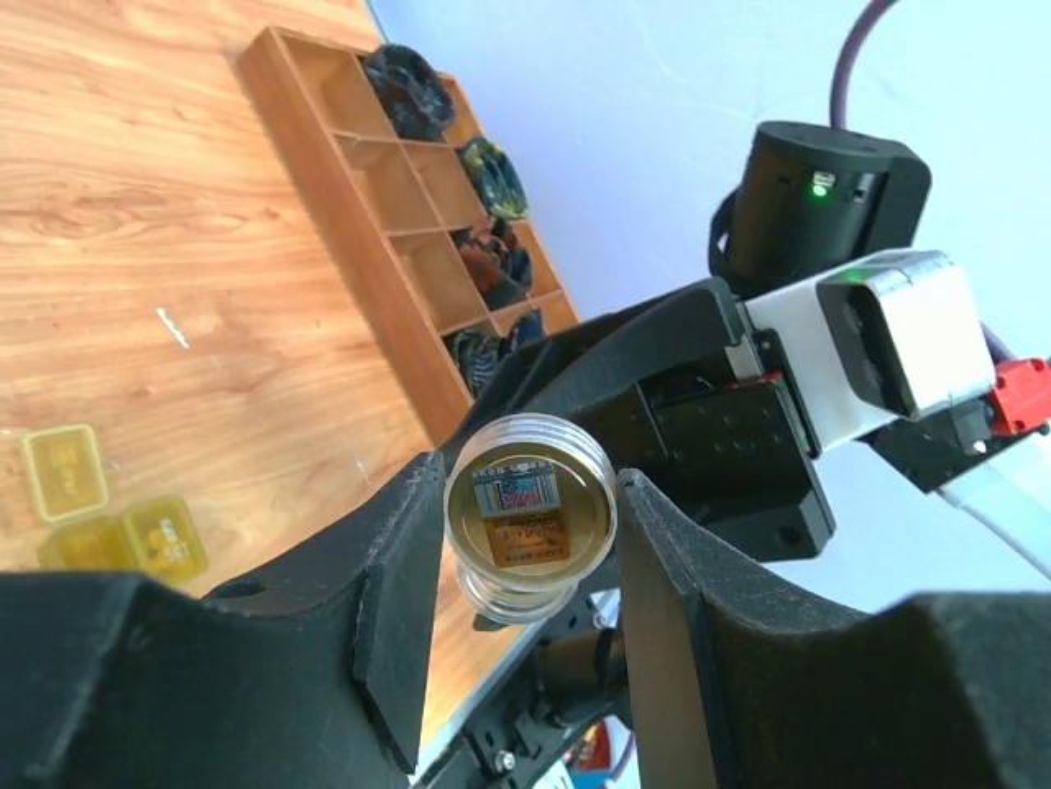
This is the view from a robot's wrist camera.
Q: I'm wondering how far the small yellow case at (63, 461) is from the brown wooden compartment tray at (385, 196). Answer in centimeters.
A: 35.8cm
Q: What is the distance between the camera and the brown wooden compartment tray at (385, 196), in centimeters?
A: 55.9cm
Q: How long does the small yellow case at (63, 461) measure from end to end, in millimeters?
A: 40mm
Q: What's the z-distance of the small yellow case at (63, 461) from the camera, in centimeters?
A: 27.3cm
